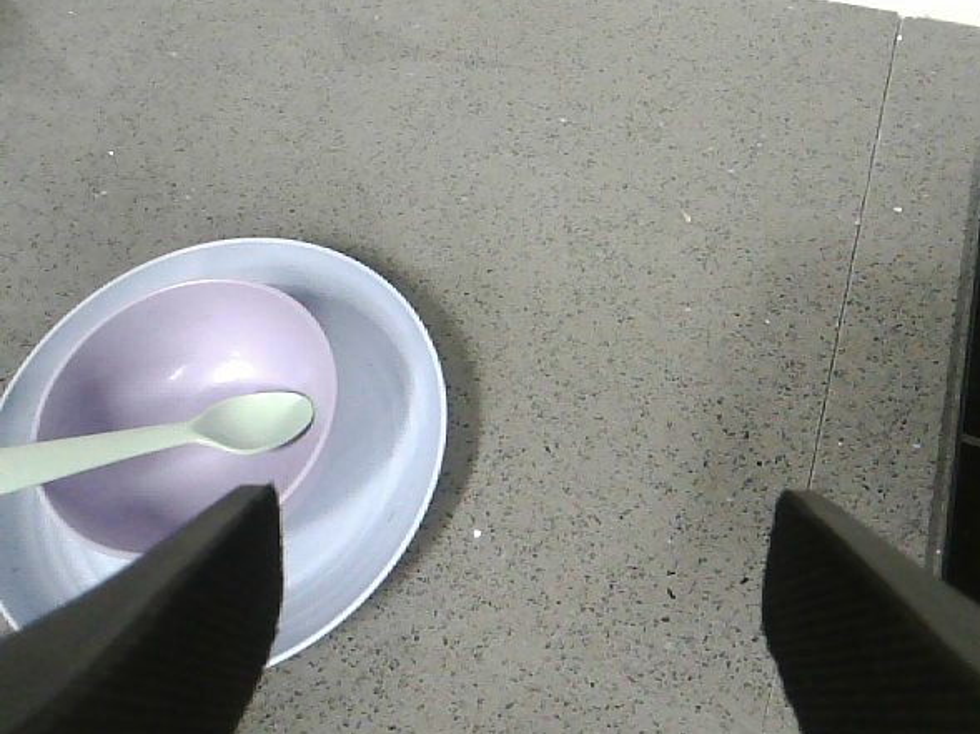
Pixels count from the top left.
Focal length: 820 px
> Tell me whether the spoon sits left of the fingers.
yes
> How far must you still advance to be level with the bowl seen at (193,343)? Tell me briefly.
About 11.8 inches along the axis.
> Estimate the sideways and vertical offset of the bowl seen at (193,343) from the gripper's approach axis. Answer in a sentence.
You'd move 6.8 inches to the left and 3.3 inches down.
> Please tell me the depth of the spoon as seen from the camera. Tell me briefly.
Depth: 16.0 inches.
